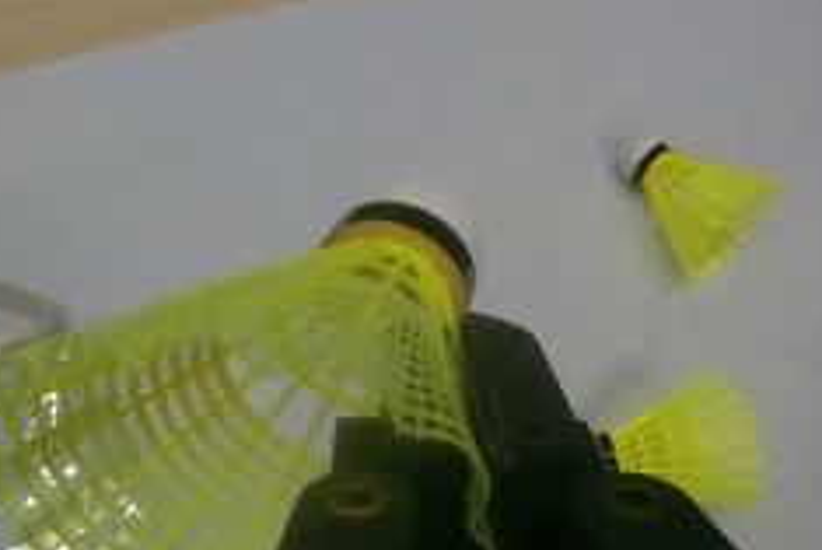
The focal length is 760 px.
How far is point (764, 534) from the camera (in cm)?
36.7
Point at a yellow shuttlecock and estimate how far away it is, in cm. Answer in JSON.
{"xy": [690, 443], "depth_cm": 32.5}
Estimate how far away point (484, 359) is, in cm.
9.8
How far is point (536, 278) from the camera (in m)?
0.392
